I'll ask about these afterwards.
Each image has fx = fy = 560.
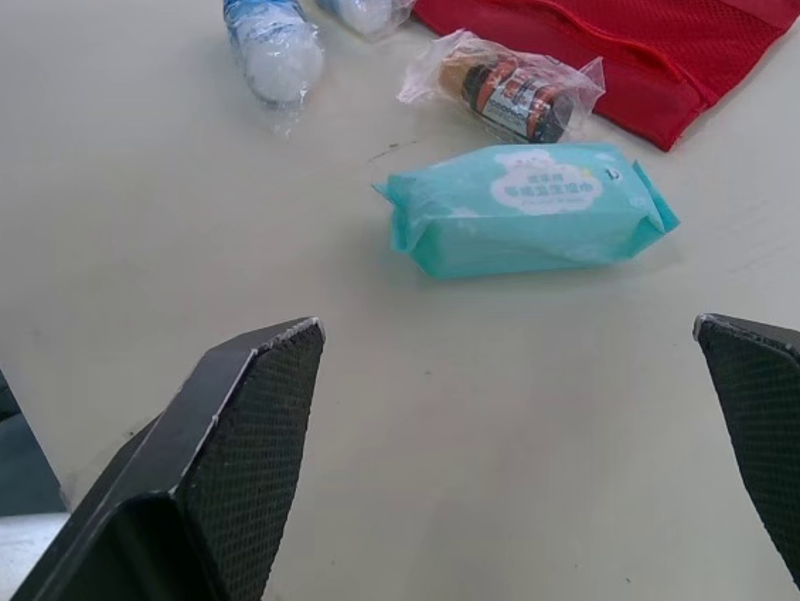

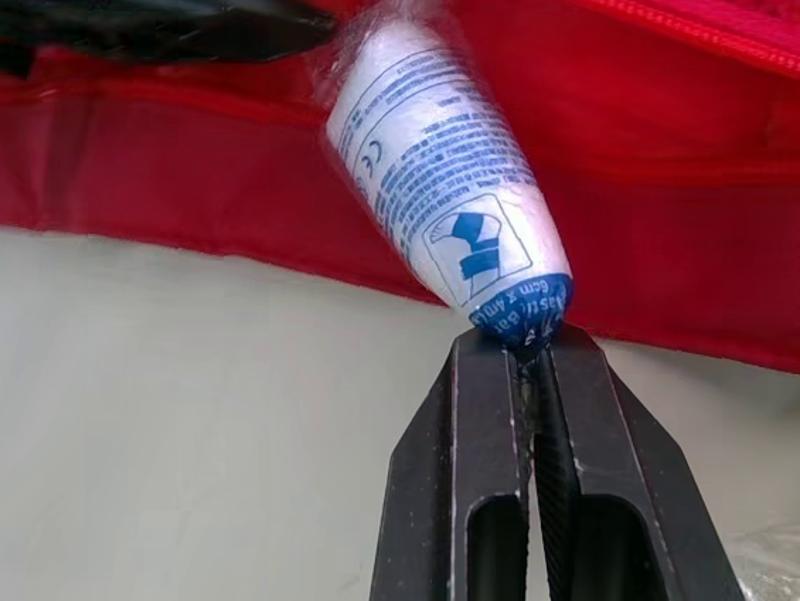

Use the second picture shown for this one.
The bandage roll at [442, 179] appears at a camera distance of 9.1 cm.
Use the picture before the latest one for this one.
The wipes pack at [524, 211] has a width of 5.0 cm.
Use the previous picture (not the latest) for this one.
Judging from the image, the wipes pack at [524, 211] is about 10.6 cm long.
